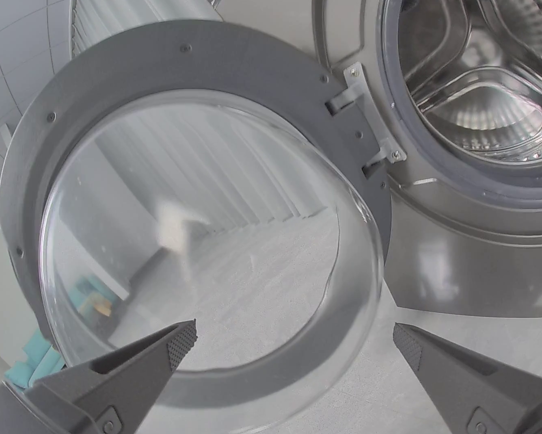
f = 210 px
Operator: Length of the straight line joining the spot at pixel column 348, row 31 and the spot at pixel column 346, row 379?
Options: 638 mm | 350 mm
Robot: 638 mm
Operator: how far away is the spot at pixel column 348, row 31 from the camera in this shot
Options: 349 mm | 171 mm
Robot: 171 mm
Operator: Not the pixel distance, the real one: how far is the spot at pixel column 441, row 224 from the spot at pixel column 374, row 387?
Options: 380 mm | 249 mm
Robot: 380 mm
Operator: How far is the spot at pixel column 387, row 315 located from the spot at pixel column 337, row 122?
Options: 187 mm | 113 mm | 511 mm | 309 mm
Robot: 511 mm
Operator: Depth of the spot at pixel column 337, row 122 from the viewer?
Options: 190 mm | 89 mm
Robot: 190 mm
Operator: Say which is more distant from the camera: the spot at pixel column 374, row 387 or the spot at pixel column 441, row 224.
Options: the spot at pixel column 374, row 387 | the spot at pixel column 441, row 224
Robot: the spot at pixel column 374, row 387
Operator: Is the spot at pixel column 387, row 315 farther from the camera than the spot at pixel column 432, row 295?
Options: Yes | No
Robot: Yes
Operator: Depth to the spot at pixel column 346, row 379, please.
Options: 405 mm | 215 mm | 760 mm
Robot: 405 mm
